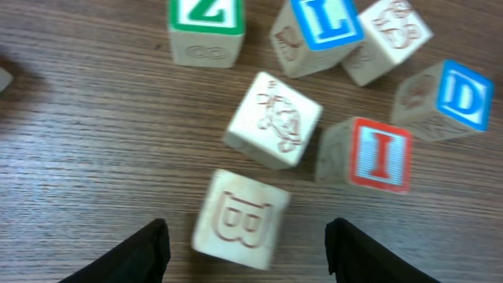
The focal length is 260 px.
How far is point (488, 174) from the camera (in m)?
0.16
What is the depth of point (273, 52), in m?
0.14
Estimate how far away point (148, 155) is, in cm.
12.1
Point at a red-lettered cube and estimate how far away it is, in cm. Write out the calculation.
Pixel: (365, 146)
Edge pixels: (320, 148), (409, 158)
Size in pixels = √((409 − 320)² + (158 − 148)²) = 90 px
Real size ≈ 4.0 cm
Distance = focal length × real size ÷ size in pixels = 260 × 4.0 ÷ 90 = 11.6 cm
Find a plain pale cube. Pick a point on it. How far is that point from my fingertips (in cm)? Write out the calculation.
Where the fingertips would meet: pixel (249, 232), depth ≈ 9.5 cm
Plain pale cube: pixel (245, 205), depth ≈ 9.6 cm
Ahead = object depth − fingertip depth = 9.6 − 9.5 = 0.1 cm
Right of the fingertips ≈ -0.2 cm
Down from the fingertips ≈ -1.0 cm
Straight-line distance = √(ahead² + right² + down²) = √(0.1² + (-0.2)² + (-1.0)²) = 1.0 cm
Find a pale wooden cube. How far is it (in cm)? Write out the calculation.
Pixel: (271, 126)
Edge pixels: (240, 105), (307, 143)
Size in pixels = √((307 − 240)² + (143 − 105)²) = 77 px
Real size ≈ 3.1 cm
Distance = focal length × real size ÷ size in pixels = 260 × 3.1 ÷ 77 = 10.5 cm
